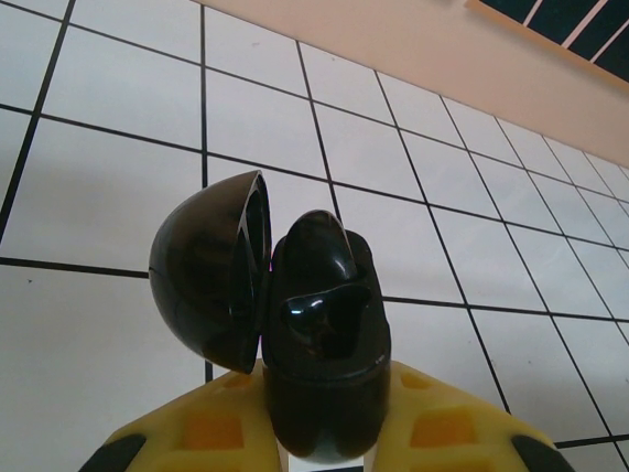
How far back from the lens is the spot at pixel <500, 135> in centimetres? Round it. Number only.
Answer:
56
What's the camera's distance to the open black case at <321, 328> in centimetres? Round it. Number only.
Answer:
7
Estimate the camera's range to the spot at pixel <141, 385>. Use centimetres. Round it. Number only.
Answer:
20
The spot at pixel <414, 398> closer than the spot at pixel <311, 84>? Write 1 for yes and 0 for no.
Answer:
1
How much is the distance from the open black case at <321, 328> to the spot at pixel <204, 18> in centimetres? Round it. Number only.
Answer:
40
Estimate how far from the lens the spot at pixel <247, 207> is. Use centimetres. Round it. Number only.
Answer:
8
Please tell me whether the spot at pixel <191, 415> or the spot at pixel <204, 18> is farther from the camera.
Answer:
spot at pixel <204, 18>
